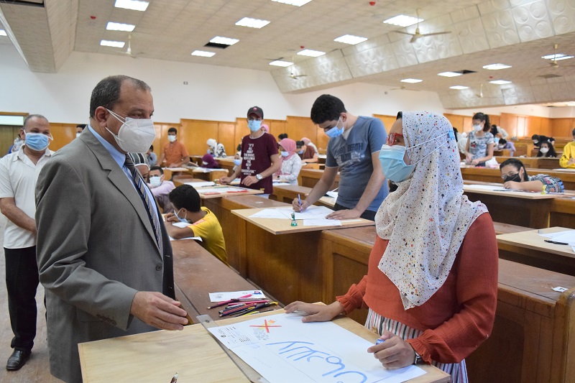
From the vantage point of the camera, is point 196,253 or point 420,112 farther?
point 196,253

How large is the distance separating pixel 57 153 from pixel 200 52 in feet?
39.2

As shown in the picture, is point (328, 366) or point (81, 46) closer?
point (328, 366)

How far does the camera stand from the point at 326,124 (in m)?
2.88

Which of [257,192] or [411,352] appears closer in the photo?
[411,352]

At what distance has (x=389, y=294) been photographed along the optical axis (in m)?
1.30

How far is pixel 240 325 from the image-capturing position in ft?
4.03

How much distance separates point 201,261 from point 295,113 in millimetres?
13807

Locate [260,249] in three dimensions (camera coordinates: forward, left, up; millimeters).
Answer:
(3564, 223, -482)

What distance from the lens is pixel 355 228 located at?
103 inches

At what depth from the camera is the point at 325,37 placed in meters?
10.4

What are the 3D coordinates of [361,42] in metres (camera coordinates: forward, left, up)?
(11.09, -1.92, 3.85)

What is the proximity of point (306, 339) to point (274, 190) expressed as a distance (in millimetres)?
4502

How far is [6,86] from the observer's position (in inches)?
444

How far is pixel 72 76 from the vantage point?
12.0m

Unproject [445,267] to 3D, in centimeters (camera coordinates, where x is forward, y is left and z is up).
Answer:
(117, -43, -21)

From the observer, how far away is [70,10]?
760 cm

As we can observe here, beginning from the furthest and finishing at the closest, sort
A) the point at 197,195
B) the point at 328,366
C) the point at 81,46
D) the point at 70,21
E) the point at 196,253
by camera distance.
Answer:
the point at 81,46
the point at 70,21
the point at 197,195
the point at 196,253
the point at 328,366

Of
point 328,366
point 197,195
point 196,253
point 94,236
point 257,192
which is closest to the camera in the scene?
point 328,366

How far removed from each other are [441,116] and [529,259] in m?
2.00

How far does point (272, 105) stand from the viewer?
1526cm

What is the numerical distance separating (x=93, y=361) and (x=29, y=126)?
238cm

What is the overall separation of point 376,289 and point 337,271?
1.19 metres
